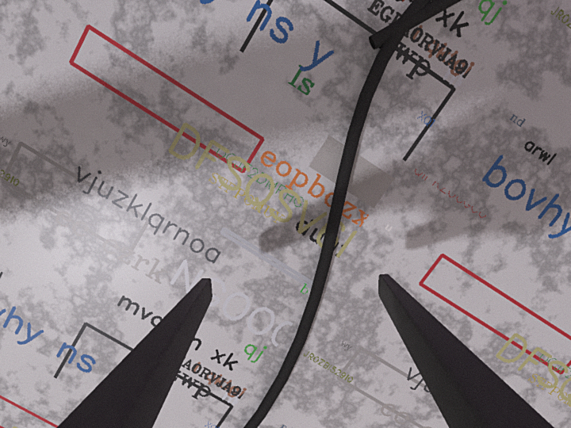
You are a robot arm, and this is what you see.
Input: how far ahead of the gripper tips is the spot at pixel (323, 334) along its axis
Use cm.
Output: 3.8cm
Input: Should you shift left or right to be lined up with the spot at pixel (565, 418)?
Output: Right
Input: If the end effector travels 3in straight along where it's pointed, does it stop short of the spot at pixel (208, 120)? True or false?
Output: False
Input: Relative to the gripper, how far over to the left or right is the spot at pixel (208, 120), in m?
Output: Left 0.045m
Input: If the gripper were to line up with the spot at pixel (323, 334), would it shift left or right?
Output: Right
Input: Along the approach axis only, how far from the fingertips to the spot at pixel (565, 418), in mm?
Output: 36mm
